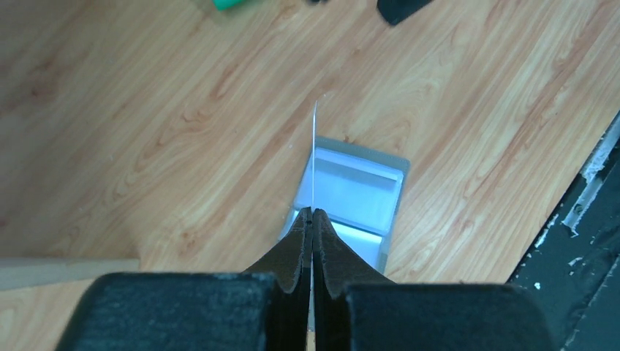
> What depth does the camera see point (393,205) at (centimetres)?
~30.2 centimetres
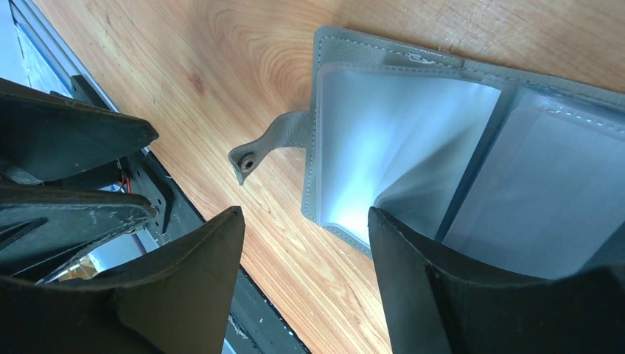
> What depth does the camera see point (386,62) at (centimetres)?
~11.9 centimetres
